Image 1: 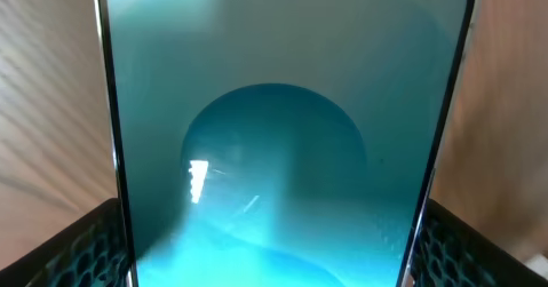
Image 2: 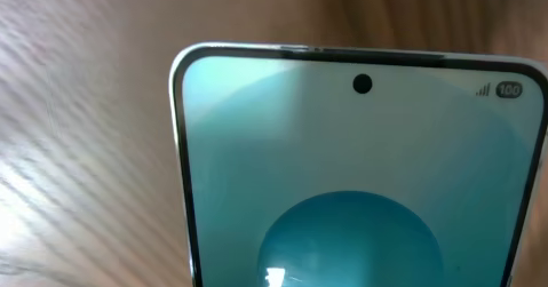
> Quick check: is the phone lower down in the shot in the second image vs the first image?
yes
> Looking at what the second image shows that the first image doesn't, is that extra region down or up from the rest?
up
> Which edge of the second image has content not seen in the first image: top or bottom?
top
